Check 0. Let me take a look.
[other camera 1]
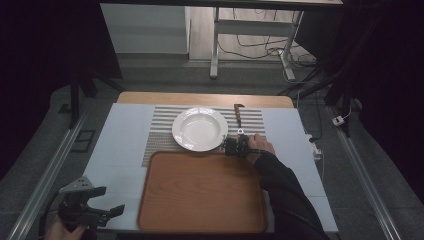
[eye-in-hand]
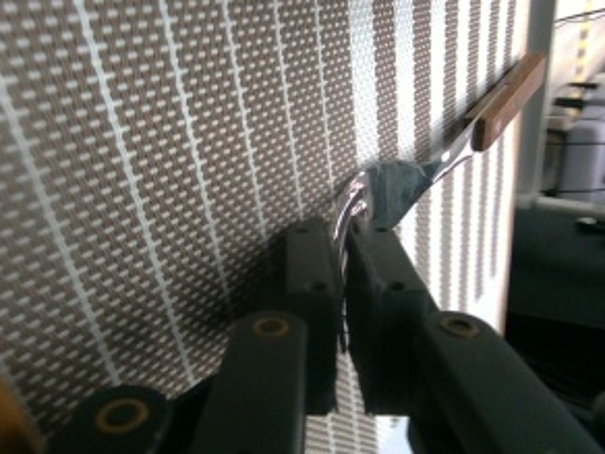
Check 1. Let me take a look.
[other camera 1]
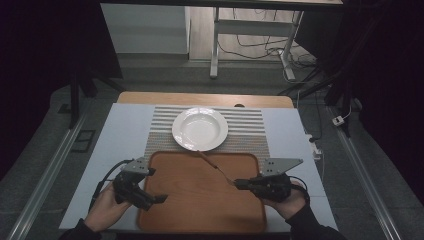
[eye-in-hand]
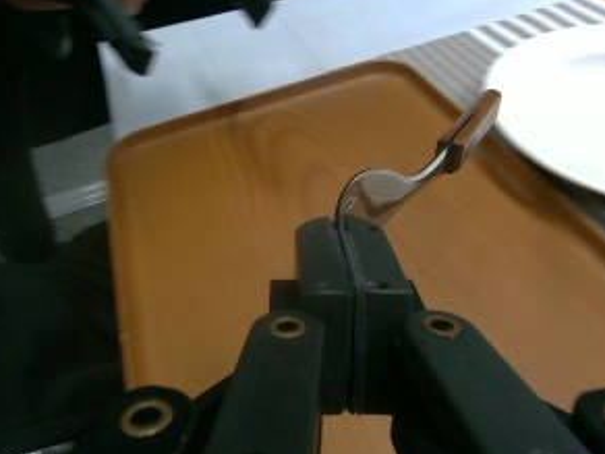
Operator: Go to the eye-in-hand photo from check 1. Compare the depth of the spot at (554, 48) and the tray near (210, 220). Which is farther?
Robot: spot at (554, 48)
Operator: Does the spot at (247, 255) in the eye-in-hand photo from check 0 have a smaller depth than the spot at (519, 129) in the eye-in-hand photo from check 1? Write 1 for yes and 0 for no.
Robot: 1
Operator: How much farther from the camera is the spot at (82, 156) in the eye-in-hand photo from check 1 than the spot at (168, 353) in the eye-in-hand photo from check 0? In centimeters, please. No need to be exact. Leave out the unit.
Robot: 146
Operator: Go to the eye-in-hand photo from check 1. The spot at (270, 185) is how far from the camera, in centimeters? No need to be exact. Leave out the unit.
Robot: 32
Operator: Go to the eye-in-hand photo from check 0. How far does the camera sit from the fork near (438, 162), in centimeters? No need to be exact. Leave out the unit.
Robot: 14
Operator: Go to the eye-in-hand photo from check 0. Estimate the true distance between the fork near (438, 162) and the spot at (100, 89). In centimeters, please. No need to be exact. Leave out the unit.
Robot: 11
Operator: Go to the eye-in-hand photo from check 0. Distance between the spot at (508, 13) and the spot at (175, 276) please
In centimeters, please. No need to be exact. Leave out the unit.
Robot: 18
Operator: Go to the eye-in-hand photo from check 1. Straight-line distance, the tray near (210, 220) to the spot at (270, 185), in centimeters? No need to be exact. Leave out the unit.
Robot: 5
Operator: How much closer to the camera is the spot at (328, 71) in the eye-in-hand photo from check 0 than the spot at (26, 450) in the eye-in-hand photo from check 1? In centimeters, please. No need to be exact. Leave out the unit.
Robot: 10
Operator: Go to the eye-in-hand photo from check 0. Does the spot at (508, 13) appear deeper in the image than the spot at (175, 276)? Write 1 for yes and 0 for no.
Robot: 1
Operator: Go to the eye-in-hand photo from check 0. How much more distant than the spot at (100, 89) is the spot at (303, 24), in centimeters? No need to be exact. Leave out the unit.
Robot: 3
